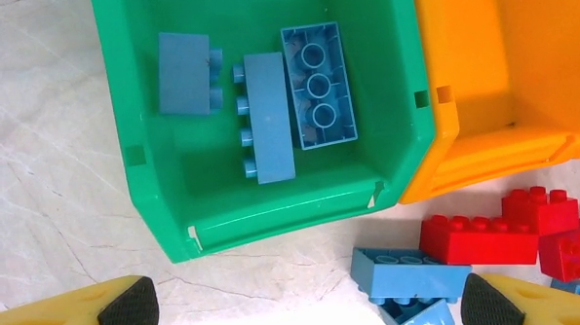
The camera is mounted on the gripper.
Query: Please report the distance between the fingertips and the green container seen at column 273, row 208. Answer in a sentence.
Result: It measures 3.5 inches.
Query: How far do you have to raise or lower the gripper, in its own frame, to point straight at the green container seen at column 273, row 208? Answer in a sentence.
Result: It's 1.2 inches down in the gripper's frame.
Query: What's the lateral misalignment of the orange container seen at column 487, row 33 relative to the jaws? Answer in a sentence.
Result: It's 4.7 inches right.
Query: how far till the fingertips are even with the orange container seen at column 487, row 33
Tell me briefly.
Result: The orange container seen at column 487, row 33: 7.5 inches.
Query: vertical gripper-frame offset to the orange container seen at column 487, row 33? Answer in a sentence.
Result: Go 1.3 inches up.
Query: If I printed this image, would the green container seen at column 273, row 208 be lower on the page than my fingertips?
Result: No.
